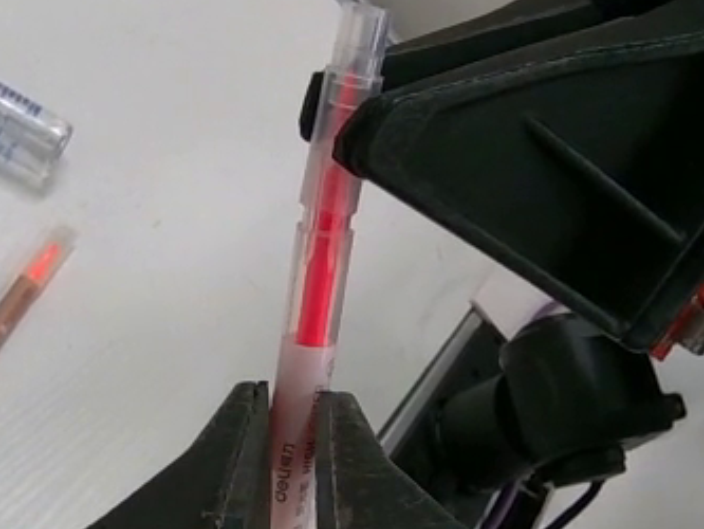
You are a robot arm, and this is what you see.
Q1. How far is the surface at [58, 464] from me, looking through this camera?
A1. 37.3 cm

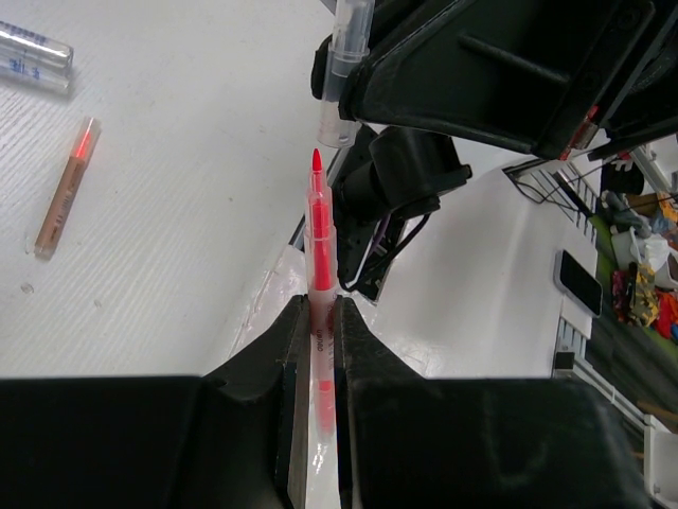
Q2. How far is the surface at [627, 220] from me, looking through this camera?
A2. 300.3 cm

